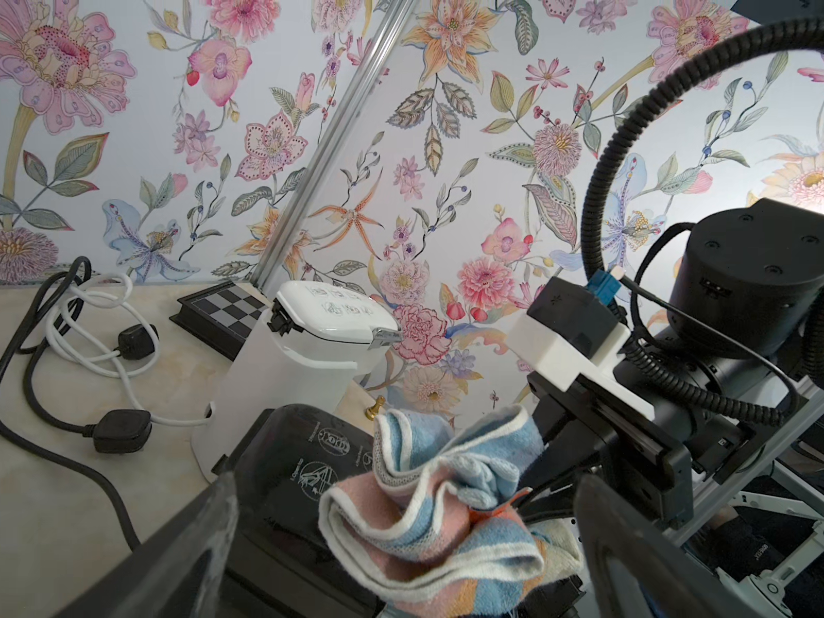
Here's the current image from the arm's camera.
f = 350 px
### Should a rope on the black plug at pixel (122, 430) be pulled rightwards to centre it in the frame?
Yes

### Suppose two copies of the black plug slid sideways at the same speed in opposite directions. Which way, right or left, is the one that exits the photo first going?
Left

